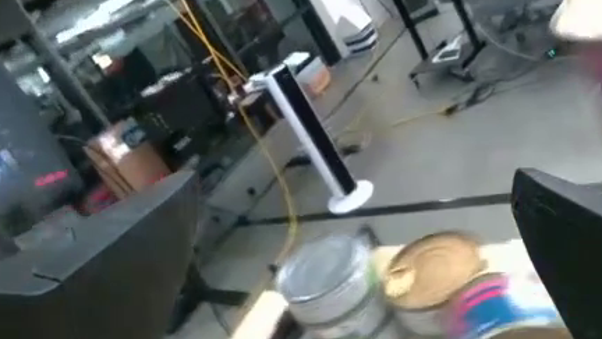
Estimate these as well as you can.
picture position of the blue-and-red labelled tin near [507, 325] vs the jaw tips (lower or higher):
lower
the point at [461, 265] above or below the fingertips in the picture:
below
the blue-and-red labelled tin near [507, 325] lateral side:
right
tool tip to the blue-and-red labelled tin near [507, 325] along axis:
0.128 m
